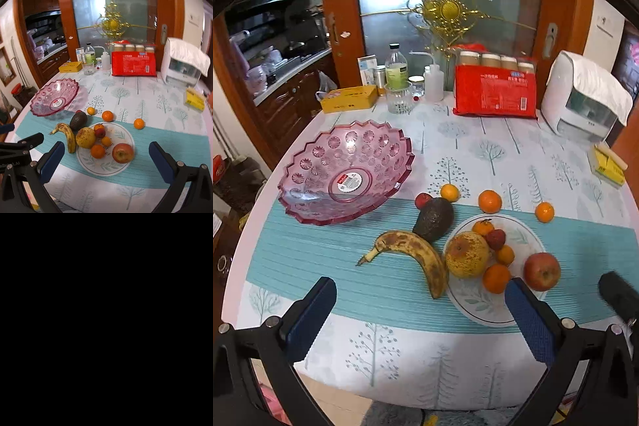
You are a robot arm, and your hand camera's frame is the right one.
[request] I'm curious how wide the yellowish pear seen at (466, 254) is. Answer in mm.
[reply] roughly 69 mm
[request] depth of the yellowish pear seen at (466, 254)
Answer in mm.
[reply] About 274 mm from the camera.
